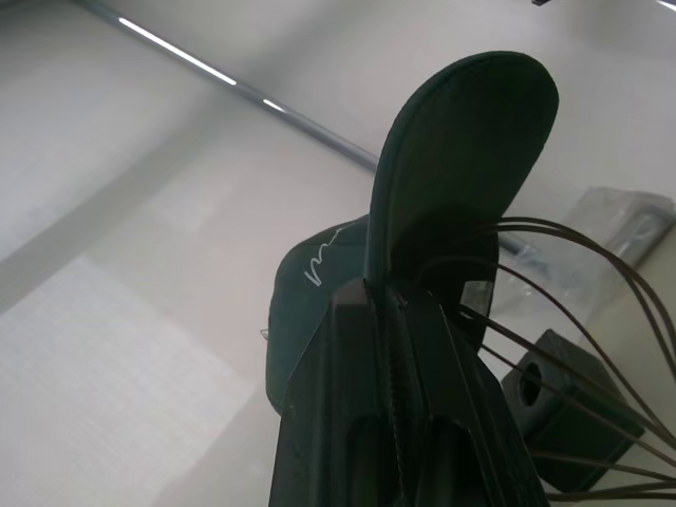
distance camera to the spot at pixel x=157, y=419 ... 26.9 in
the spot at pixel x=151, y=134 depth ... 35.0 in
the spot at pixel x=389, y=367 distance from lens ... 2.7 in
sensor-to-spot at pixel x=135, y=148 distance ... 34.3 in
